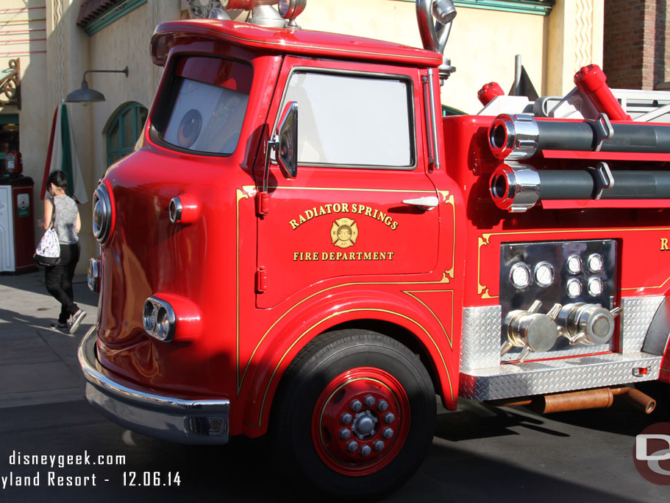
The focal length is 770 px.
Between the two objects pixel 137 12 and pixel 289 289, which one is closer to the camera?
pixel 289 289

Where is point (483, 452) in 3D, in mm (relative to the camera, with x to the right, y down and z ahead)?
(964, 1303, 4994)

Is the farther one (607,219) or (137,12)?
(137,12)

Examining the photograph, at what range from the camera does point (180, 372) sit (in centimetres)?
380

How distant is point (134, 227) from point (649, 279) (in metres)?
3.20

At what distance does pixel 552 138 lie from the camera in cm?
433

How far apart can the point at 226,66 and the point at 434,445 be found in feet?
9.13

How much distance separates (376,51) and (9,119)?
1301 centimetres

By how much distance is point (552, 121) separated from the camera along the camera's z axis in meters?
4.38

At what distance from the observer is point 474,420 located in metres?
5.71

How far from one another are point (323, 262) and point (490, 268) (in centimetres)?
106

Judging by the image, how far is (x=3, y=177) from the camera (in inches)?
533

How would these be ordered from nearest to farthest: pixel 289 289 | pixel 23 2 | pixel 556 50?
pixel 289 289, pixel 556 50, pixel 23 2

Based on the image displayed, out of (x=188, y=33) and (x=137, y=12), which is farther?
(x=137, y=12)

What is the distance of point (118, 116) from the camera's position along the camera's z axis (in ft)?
40.2

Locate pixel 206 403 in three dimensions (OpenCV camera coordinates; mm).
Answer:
(-615, 728, 3664)

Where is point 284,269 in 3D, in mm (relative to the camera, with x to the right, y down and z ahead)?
(-256, 89, 3863)

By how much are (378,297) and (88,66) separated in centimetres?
1095

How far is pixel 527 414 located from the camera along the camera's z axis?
5827 mm

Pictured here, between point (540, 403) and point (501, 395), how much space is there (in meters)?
0.43

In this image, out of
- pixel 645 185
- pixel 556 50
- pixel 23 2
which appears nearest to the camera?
pixel 645 185

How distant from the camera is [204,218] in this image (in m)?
3.72

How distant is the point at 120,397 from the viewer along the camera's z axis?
3825 millimetres
